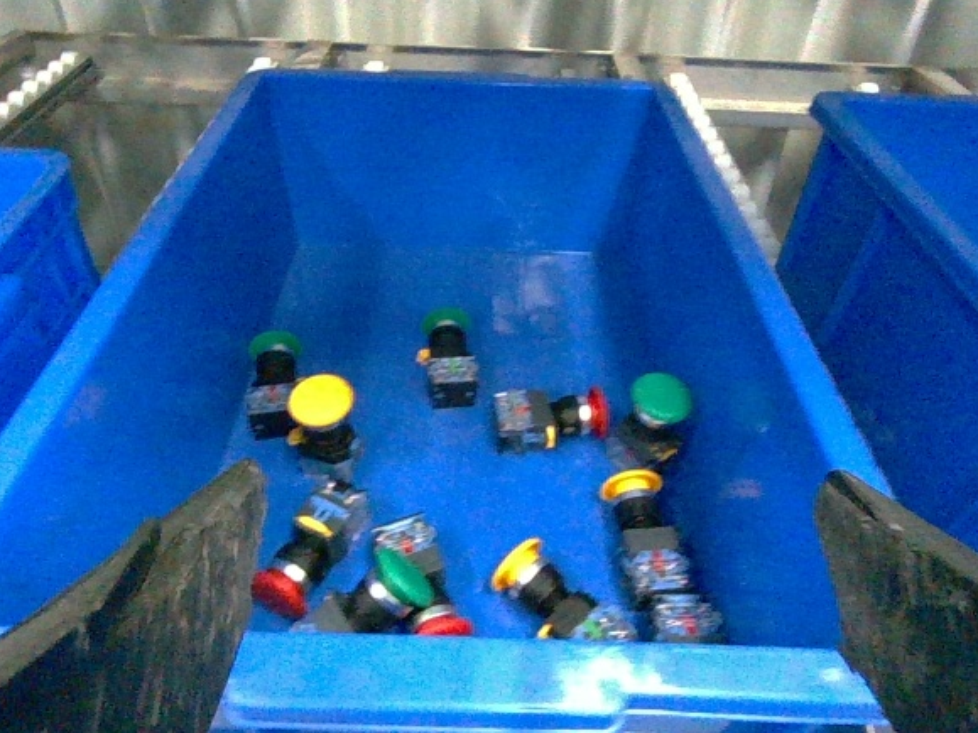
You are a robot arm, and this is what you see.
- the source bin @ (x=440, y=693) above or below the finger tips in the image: below
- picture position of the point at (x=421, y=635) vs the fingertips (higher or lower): lower
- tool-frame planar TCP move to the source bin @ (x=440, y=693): left 18mm / down 118mm
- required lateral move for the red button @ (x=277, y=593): left
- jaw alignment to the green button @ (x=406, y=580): left 42mm / down 207mm
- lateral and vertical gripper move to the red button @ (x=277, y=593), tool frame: left 110mm / down 219mm
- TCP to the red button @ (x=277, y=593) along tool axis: 159mm
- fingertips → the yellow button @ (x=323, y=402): 342mm
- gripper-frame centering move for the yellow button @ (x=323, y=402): left 103mm / down 179mm
